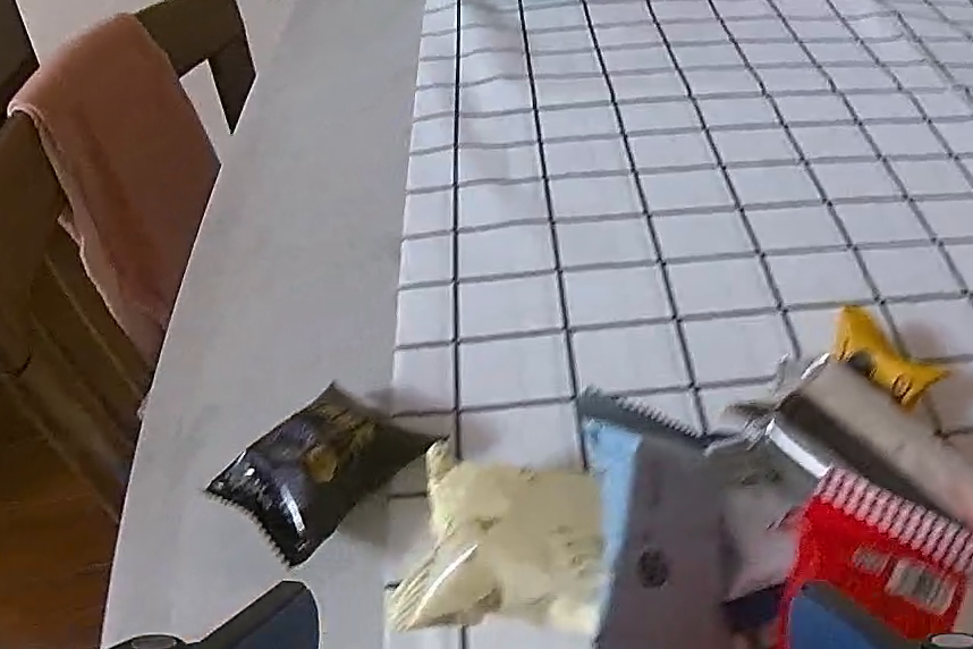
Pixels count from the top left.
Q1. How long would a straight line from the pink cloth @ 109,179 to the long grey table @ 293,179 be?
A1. 24.0 centimetres

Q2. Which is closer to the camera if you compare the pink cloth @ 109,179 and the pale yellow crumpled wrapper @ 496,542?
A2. the pale yellow crumpled wrapper

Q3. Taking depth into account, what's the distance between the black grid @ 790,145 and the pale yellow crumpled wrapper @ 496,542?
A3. 31.7 centimetres

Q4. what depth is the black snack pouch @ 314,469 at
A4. 28.9 centimetres

